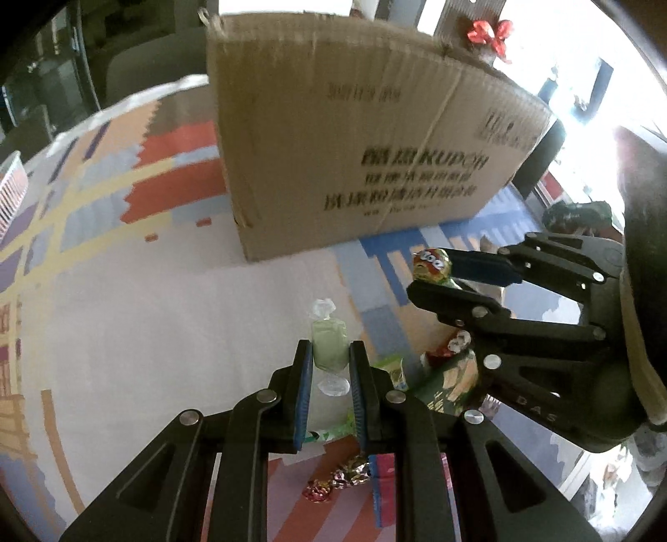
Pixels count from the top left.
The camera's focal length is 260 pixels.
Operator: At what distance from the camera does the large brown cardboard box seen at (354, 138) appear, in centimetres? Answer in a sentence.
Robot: From where the picture was taken, the large brown cardboard box seen at (354, 138) is about 10.5cm away.
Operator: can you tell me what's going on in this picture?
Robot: a black gripper is reaching toward a small wrapped candy on a colorful patterned tablecloth, with a cardboard box, more candies and a second black gripper nearby.
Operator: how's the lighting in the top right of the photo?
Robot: very bright and overexposed
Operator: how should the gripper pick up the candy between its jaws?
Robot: gently, pinching it by the middle
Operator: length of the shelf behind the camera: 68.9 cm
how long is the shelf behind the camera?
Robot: the shelf behind the camera is 68.9 cm long.
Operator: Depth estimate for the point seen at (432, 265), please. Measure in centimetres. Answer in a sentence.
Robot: The point seen at (432, 265) appears at a camera distance of 13.3cm.
